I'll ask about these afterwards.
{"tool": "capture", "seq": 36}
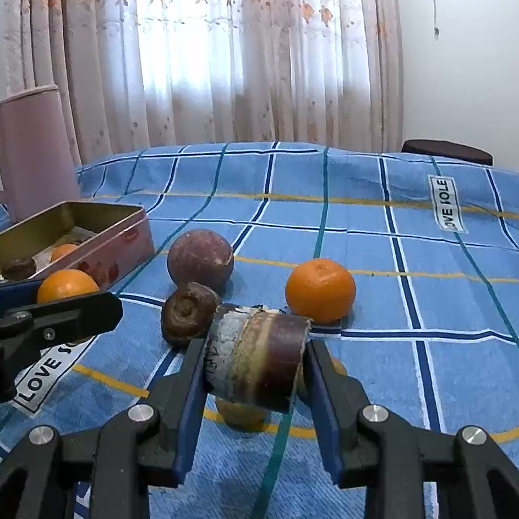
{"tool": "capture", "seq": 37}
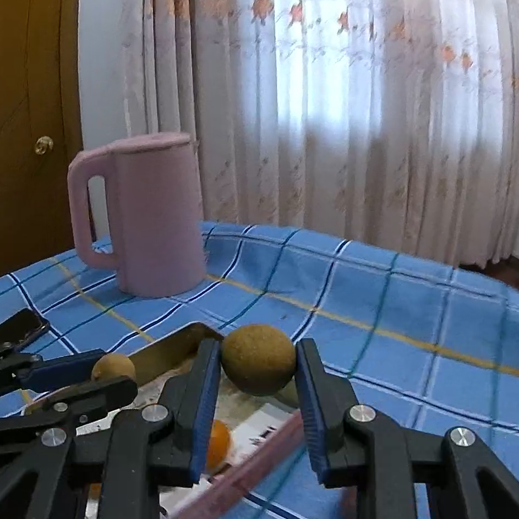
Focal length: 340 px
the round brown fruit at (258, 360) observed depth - 11 centimetres
